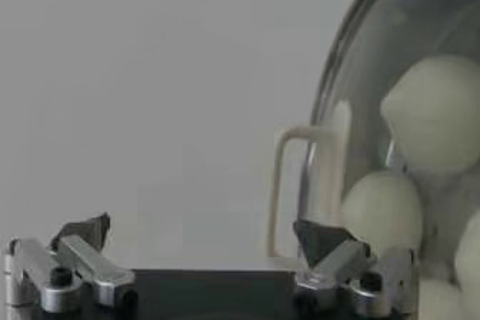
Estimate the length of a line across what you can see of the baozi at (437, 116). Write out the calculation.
Actual span ≈ 7.9 cm
Edge pixels: (437, 56), (437, 175)
Span in pixels = 175 - 56 = 119 px
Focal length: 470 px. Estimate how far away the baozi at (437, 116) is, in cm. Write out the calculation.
Depth = focal length * actual span / span in pixels = 470 * 7.9 / 119 = 31.2 cm
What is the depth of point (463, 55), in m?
0.31
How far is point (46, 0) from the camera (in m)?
0.58
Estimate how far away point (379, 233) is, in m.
0.35
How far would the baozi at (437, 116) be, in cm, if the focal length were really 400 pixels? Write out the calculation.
Depth = focal length * actual span / span in pixels = 400 * 7.9 / 119 = 26.6 cm
